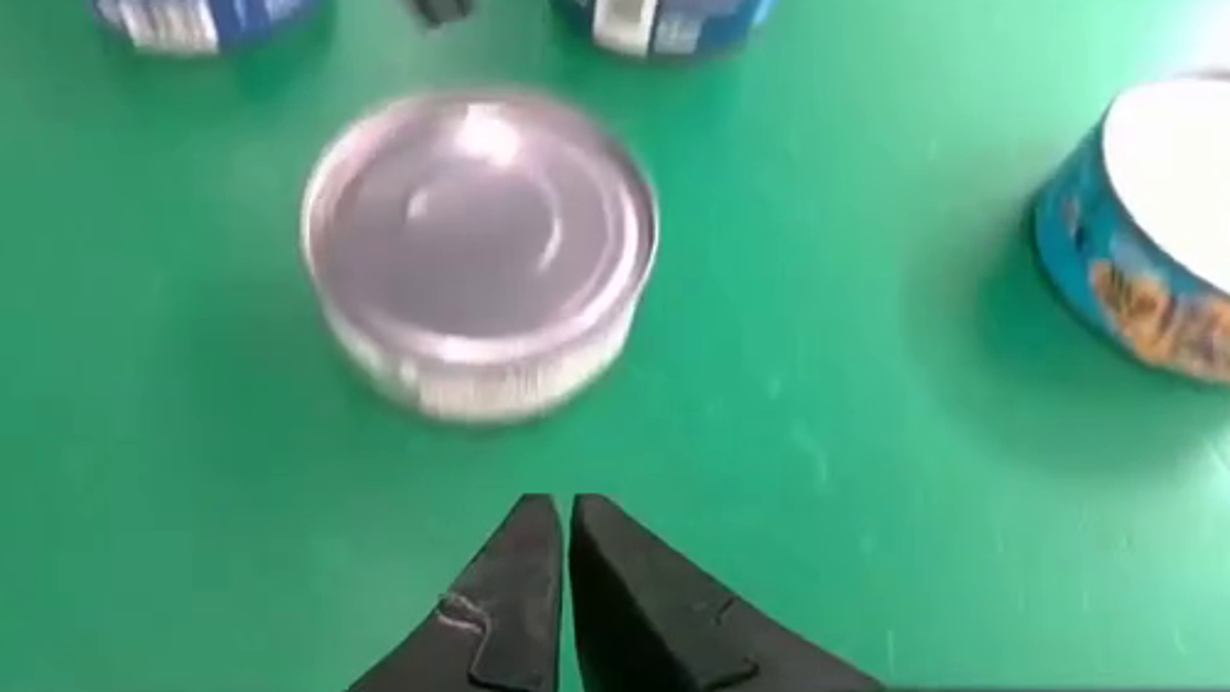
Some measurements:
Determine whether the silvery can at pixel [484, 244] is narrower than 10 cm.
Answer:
yep
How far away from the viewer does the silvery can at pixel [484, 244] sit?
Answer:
That's 18.3 cm.
